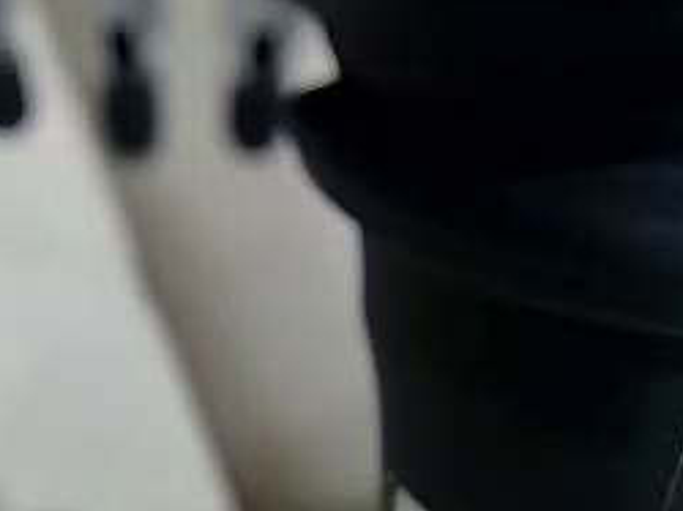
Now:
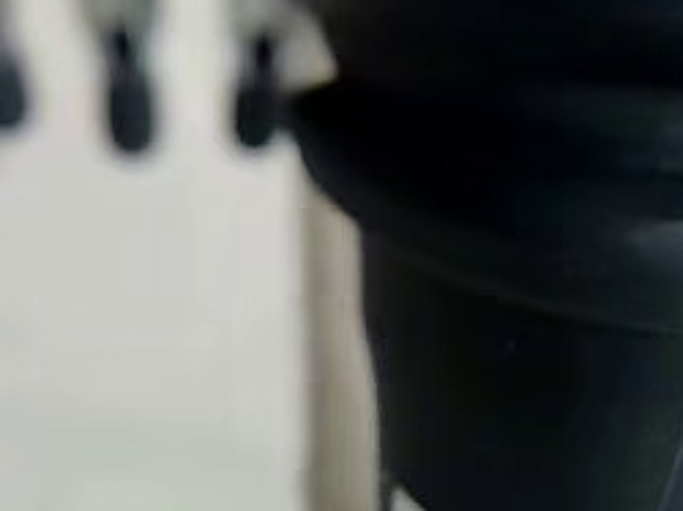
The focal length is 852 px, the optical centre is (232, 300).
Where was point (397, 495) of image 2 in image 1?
on the gripper
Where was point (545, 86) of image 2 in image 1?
on the gripper
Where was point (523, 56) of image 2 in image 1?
on the gripper
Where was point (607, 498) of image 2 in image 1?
on the gripper
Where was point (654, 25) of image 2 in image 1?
on the gripper
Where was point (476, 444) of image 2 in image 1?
on the gripper
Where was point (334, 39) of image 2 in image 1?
on the gripper
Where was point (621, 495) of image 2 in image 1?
on the gripper
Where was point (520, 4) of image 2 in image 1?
on the gripper
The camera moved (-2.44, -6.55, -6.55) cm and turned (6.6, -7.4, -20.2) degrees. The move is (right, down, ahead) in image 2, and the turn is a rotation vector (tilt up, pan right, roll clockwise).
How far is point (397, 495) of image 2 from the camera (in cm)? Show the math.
Match in image 1: it moves with the camera, so can't triangulate
Depth by eye ≈ 9.7 cm
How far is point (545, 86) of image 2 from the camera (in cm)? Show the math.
Match in image 1: it moves with the camera, so can't triangulate
Depth by eye ≈ 6.8 cm
